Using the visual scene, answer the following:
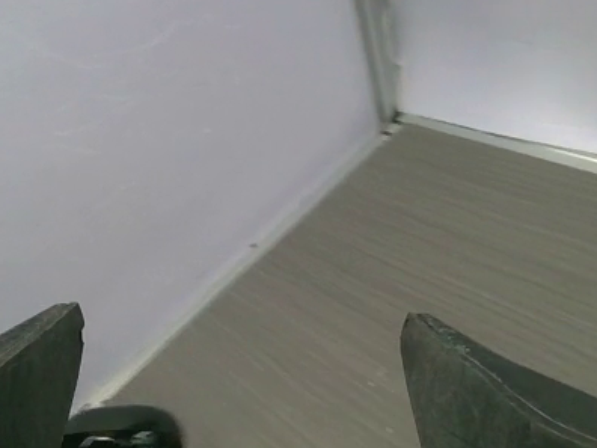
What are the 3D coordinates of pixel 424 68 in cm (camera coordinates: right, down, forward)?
(18.7, -23.2, 91.7)

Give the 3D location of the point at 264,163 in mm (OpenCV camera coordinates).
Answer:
(-49, -84, 842)

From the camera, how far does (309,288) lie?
0.730m

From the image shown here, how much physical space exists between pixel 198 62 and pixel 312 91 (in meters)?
0.206

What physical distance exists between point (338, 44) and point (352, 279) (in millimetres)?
353

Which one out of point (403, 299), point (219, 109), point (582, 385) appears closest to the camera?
point (582, 385)

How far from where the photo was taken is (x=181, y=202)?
76.3 cm

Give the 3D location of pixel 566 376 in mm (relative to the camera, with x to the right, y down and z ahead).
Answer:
(251, 144, 567)

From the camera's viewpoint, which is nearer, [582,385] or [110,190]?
[582,385]

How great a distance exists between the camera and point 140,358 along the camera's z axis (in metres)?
0.730

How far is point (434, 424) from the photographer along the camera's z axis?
12.3 centimetres

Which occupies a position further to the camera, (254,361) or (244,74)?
(244,74)

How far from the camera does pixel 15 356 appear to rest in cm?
10.4

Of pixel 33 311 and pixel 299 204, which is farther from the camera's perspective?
pixel 299 204

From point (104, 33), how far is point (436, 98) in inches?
20.66

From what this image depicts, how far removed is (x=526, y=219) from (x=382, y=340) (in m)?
0.233

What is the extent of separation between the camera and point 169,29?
2.202 feet

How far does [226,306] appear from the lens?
745 millimetres

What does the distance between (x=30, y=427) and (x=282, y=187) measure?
778mm

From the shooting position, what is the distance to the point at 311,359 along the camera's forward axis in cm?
65.3

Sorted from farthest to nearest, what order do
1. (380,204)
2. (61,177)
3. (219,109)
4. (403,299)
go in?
(380,204) > (219,109) > (403,299) > (61,177)

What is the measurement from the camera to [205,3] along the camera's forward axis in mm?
692

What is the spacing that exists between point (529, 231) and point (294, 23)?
39.6 centimetres
